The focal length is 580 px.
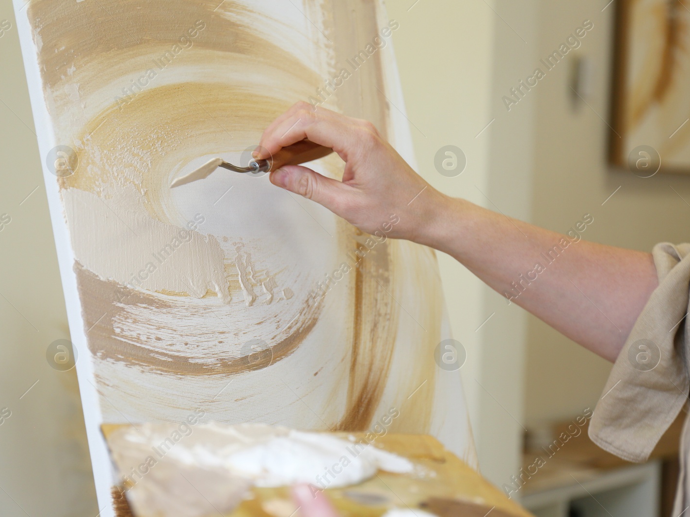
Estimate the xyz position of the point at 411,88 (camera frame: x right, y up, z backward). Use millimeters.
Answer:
(118, 301, -1023)

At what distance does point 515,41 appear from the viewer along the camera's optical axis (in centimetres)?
109

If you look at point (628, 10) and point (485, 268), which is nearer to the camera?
point (485, 268)

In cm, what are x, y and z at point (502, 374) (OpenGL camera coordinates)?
(31, -23, -113)

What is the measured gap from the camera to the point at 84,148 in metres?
0.58

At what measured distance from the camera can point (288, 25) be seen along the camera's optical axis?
2.42 ft

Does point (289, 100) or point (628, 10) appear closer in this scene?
point (289, 100)

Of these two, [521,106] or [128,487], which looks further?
[521,106]

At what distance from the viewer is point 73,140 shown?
58 cm

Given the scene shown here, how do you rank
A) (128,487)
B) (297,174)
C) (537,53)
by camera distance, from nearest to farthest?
(128,487) < (297,174) < (537,53)

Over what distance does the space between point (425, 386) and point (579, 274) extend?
262mm

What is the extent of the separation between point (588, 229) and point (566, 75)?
0.47 m

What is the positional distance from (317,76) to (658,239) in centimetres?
161

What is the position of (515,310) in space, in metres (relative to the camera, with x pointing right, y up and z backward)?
(0.32, -0.10, -1.10)

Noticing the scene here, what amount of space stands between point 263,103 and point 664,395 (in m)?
0.59

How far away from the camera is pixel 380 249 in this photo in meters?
0.81

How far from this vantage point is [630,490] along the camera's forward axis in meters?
1.66

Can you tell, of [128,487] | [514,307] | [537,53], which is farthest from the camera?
[537,53]

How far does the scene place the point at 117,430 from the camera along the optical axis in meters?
0.56

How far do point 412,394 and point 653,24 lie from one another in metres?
1.53

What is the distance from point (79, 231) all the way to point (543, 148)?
1417 mm

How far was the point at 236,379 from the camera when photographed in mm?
644

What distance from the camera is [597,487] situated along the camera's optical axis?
5.01ft
